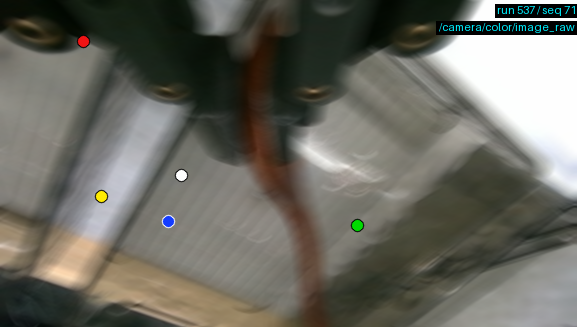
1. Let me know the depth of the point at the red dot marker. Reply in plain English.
The camera's distance to the point at the red dot marker comes out to 16.6 cm.
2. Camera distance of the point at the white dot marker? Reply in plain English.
The z-distance from the camera to the point at the white dot marker is 21.2 cm.
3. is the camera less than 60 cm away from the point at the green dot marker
Yes.
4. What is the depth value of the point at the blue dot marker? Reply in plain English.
The point at the blue dot marker lies at roughly 23.2 cm from the camera.
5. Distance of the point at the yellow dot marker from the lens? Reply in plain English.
Seen from the camera, the point at the yellow dot marker lies at a depth of 21.7 cm.
